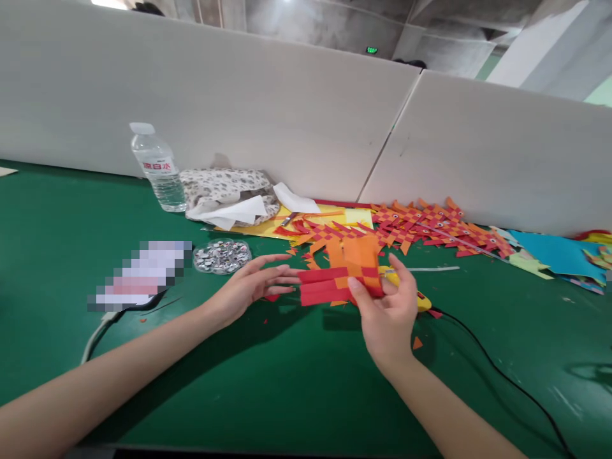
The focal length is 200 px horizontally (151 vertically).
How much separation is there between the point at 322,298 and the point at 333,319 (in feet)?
0.263

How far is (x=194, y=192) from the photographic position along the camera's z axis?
0.442 m

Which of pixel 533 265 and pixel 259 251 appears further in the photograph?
pixel 533 265

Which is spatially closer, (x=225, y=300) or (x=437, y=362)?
(x=225, y=300)

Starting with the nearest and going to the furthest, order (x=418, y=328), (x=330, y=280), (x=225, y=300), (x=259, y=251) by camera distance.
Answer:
(x=225, y=300) < (x=330, y=280) < (x=418, y=328) < (x=259, y=251)

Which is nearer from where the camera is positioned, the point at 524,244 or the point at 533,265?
the point at 533,265

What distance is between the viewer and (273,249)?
416mm

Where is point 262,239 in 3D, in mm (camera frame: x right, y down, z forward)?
(-93, 30, 437)

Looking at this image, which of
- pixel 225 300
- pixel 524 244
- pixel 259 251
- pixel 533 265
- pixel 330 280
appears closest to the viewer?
pixel 225 300

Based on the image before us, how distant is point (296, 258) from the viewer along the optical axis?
0.405 metres

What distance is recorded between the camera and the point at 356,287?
24.2 centimetres

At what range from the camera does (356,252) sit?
23.7cm

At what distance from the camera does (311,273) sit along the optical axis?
0.261m

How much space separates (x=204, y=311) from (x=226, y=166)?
474mm

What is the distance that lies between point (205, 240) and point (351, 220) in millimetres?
360

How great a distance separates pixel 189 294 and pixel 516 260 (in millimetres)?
756

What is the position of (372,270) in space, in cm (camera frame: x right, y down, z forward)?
(8.0, 6.5, 23.3)

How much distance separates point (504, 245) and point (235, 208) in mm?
728

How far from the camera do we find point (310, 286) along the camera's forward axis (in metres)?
0.260

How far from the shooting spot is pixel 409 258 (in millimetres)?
441

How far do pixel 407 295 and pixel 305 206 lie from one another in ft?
1.324

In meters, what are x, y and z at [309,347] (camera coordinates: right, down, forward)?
(0.005, 0.203, 0.254)

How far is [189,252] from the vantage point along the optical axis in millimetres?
376
